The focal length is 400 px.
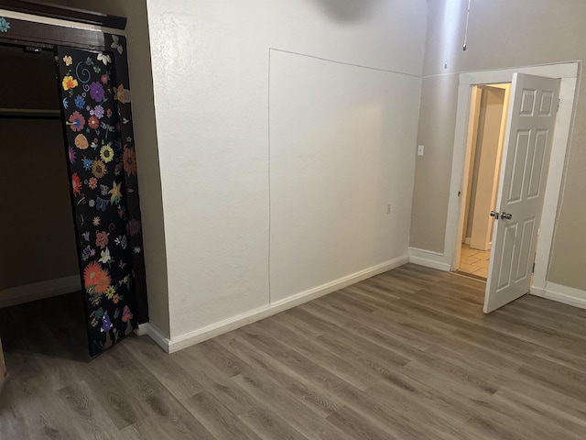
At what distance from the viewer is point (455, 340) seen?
3.08 meters

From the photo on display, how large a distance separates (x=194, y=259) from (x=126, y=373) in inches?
33.1

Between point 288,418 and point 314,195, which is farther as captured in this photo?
point 314,195

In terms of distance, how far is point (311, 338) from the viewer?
10.1 ft

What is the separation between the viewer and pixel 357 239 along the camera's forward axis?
4156 mm

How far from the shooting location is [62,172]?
3.69 meters

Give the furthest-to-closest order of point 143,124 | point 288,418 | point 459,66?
1. point 459,66
2. point 143,124
3. point 288,418

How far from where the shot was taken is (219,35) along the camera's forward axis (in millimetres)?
2732

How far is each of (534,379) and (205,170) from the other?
101 inches

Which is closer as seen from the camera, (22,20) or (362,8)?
(22,20)

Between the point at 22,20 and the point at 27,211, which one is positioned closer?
the point at 22,20

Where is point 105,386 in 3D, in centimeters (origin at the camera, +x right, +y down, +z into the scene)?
(-115, 102, 248)

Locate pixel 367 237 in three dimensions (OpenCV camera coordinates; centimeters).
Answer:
(79, 19, 428)

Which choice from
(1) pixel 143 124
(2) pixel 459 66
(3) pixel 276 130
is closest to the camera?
(1) pixel 143 124

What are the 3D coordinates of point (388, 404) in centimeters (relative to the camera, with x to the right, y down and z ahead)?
(56, 108, 236)

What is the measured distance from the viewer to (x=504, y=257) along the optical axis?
350 centimetres

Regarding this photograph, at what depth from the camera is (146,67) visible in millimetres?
2525

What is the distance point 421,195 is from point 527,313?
1677mm

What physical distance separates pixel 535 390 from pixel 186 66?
299 centimetres

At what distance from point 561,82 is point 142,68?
3.50 m

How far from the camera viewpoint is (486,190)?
5348mm

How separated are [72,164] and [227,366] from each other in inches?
64.1

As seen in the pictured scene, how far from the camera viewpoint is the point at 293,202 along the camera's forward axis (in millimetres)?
3441
